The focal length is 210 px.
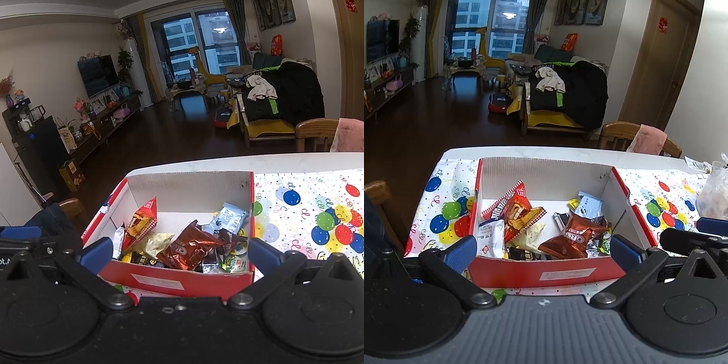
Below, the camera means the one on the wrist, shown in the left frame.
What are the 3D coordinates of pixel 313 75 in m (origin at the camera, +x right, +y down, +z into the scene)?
(1.226, -1.004, 1.474)

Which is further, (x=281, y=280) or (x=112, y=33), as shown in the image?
(x=112, y=33)

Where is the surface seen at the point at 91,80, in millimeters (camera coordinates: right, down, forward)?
(-1603, -1822, 3152)

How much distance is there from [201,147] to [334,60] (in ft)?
5.925

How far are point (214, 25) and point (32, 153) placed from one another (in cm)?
440.9

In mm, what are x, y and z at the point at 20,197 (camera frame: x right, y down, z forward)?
(-1553, 136, 1562)

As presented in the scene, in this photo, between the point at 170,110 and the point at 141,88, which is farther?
the point at 141,88

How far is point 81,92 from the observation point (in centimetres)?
296.1

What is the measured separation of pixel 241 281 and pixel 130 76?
4.853m

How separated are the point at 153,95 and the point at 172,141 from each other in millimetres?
2535

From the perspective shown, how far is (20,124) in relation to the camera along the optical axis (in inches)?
66.18

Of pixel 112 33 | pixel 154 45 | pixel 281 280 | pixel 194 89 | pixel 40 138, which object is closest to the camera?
pixel 281 280

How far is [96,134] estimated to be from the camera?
2855 millimetres

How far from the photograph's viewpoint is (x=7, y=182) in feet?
4.691

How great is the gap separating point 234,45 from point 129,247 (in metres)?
4.958

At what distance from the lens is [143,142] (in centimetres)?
286.8

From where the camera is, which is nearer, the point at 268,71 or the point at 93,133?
the point at 268,71

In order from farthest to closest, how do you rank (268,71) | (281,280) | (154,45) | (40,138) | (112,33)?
(154,45) > (112,33) > (40,138) > (268,71) > (281,280)

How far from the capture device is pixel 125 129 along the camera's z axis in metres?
3.591

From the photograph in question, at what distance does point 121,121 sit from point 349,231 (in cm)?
375.4

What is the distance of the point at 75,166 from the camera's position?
223.6 cm

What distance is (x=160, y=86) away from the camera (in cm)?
458.9

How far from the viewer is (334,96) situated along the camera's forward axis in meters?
1.592
